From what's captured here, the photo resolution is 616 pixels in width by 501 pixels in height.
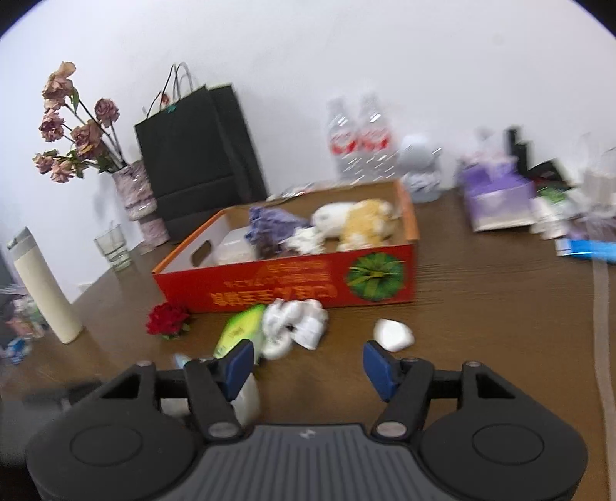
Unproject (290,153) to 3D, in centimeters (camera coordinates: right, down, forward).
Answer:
(-4.1, -27.5, 59.6)

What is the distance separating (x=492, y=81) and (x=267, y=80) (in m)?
0.475

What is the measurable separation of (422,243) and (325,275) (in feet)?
0.584

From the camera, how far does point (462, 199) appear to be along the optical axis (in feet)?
1.573

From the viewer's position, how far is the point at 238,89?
1.725 ft

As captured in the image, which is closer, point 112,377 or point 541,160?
point 112,377

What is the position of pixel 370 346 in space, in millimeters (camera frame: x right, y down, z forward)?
(27, 30, 119)

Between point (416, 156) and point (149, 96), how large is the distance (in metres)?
0.679

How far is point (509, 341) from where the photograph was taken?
20.5 centimetres

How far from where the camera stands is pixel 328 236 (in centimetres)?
43.0

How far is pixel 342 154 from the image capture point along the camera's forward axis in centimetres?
52.0

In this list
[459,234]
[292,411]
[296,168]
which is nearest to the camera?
[292,411]

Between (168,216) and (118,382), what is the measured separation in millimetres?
649

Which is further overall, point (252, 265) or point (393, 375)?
point (252, 265)

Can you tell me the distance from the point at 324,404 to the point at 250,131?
587 mm

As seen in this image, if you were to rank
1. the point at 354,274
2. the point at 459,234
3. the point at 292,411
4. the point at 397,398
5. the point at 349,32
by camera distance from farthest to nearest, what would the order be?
the point at 349,32 > the point at 459,234 > the point at 354,274 > the point at 292,411 > the point at 397,398

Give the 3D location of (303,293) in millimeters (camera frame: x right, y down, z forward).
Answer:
(-6, 17, 306)

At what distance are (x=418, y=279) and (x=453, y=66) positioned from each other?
0.455 metres

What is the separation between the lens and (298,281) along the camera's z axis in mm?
295

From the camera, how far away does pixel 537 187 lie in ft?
1.293

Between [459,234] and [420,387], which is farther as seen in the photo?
[459,234]

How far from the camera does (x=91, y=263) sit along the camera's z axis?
1.023 metres

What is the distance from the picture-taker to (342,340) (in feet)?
0.875
